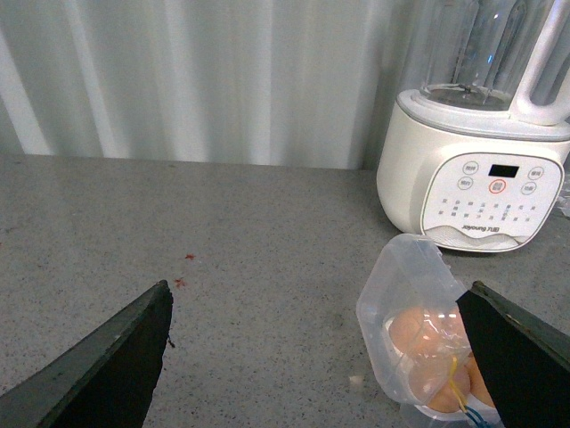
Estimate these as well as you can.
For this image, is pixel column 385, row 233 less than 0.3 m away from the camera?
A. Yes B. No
B. No

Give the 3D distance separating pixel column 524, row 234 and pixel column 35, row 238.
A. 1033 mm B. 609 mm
B. 609 mm

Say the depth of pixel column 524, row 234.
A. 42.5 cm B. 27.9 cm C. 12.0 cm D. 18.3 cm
A. 42.5 cm

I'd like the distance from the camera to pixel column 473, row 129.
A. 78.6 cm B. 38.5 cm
B. 38.5 cm

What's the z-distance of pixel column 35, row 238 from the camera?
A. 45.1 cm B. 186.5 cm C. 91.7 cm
A. 45.1 cm

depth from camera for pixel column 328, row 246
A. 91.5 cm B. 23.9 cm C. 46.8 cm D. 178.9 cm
C. 46.8 cm

